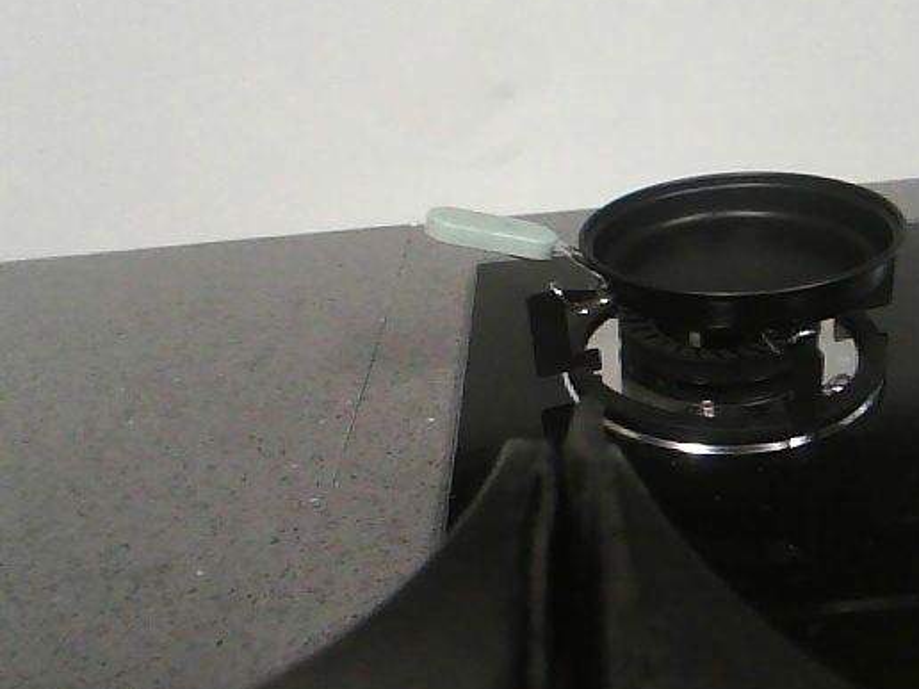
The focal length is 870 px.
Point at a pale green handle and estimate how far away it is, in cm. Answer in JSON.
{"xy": [465, 228], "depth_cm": 41.6}
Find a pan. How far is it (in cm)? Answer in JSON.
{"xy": [725, 257], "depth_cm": 49.1}
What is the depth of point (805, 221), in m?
0.505
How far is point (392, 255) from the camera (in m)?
0.687
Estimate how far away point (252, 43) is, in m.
0.663
